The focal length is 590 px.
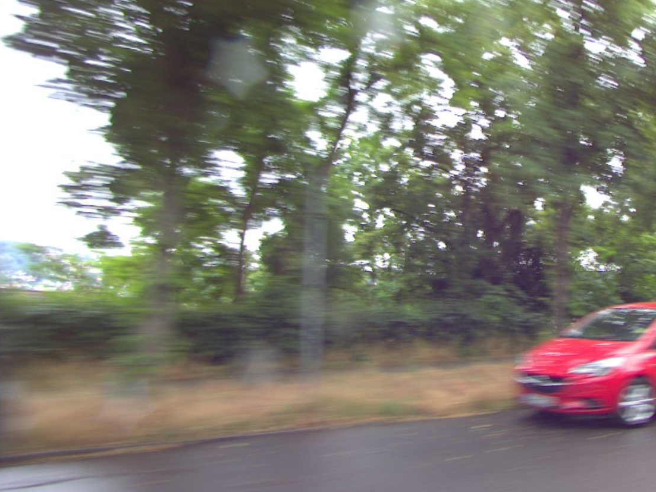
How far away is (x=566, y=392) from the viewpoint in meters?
6.58

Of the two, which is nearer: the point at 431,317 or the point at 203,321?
the point at 203,321

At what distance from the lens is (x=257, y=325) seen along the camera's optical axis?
38.1 ft

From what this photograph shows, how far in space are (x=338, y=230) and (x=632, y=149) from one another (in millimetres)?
8753

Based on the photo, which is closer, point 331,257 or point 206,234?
point 331,257

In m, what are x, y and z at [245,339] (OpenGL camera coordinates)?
(-1.53, -1.72, -11.37)

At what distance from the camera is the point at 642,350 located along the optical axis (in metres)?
6.64

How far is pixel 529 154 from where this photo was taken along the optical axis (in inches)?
364

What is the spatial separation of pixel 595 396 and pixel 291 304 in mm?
6887

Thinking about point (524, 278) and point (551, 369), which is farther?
point (524, 278)

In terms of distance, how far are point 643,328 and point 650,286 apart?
1481 cm

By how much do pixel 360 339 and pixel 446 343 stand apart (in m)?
2.23

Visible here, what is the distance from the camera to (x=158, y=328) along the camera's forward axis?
23.3ft

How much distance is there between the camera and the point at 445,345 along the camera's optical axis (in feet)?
43.4

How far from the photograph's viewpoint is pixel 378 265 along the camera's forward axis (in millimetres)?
28020

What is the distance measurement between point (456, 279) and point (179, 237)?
12.2 meters

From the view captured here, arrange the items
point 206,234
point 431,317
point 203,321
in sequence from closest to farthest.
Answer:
point 203,321 → point 431,317 → point 206,234

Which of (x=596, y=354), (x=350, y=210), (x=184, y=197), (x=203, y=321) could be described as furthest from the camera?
(x=350, y=210)

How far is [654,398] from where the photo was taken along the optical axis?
6611 mm

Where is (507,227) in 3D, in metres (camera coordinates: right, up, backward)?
(6.09, 0.63, -19.33)

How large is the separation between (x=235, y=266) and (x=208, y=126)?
8270 mm

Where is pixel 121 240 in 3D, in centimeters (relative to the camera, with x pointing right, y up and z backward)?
(-327, 6, -1014)

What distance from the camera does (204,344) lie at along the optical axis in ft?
36.7
